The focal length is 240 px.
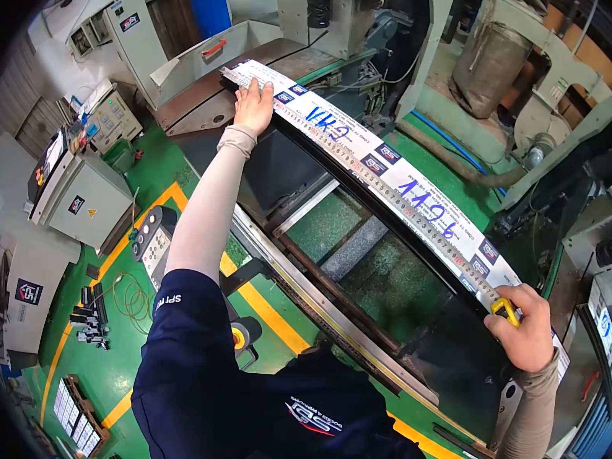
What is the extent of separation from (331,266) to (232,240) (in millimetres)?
764

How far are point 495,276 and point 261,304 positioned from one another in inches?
56.92

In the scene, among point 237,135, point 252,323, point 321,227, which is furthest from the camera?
point 321,227

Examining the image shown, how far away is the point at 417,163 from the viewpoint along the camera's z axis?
1830mm

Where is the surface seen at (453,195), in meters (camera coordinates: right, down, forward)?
(1.250, -0.298, 1.713)

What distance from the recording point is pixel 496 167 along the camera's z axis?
1.771 metres

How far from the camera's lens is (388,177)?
36.3cm

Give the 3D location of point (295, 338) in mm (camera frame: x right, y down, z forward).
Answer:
(-78, 712, 1424)

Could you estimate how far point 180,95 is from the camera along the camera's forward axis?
604 millimetres

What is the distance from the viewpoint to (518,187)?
0.941m

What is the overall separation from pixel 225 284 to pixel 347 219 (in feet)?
3.545

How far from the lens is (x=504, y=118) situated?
1.595m

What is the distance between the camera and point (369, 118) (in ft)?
3.610

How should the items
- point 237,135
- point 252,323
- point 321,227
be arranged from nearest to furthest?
point 237,135 → point 252,323 → point 321,227

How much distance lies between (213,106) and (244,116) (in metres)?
0.244

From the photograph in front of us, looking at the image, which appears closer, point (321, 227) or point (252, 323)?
point (252, 323)

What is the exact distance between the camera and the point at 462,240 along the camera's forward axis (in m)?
0.316

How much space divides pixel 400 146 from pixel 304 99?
68.71 inches

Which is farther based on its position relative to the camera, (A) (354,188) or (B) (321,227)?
(B) (321,227)

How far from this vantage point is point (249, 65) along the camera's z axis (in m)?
0.512

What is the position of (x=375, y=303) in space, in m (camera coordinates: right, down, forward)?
(0.451, 0.484, 1.442)

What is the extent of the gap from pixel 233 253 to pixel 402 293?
4.004 feet
